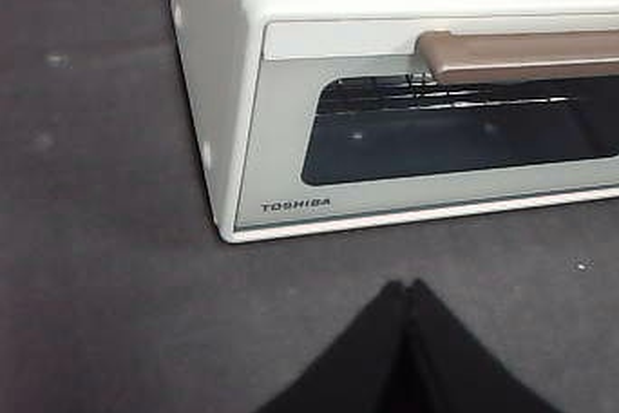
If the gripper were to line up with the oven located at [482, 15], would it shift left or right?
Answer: Right.
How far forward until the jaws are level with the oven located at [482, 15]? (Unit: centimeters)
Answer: About 28.2cm.
